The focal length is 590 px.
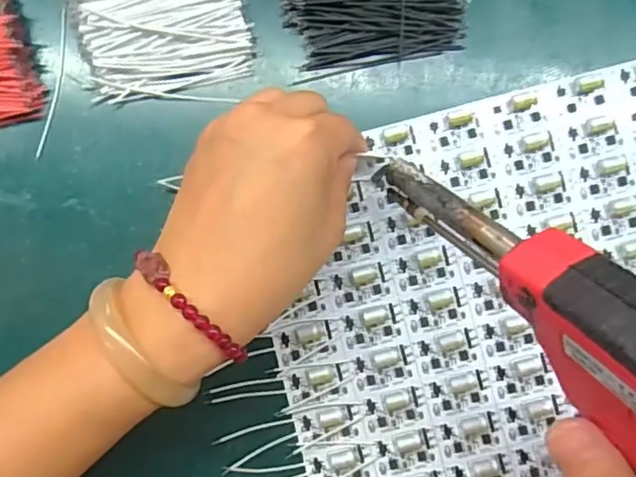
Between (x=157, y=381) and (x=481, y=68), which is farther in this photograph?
(x=481, y=68)

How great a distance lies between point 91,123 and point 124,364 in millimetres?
156

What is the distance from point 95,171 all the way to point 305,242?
14.5 cm

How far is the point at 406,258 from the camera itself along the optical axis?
31.6cm

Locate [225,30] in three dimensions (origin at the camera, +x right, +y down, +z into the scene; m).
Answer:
(-0.050, -0.110, 0.313)

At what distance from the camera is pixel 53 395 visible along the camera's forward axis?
0.224 meters

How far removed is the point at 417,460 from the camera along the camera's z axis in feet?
1.009

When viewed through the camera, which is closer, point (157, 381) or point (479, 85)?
point (157, 381)

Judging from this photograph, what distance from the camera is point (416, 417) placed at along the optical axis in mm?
310

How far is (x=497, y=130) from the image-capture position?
0.323 metres

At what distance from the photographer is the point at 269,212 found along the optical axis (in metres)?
0.227

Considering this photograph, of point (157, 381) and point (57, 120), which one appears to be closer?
point (157, 381)

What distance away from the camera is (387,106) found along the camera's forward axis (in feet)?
1.064

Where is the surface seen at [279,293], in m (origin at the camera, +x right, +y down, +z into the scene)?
(-0.016, 0.023, 0.239)

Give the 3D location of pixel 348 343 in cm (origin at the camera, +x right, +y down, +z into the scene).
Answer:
(1.5, 5.6, 31.1)

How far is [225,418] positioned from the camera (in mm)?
303

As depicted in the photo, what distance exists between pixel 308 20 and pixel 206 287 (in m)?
0.168

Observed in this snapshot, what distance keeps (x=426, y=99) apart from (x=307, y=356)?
0.153 metres

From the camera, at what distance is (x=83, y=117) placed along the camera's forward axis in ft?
1.039

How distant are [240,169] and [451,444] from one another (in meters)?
0.186

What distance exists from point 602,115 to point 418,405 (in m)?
0.182
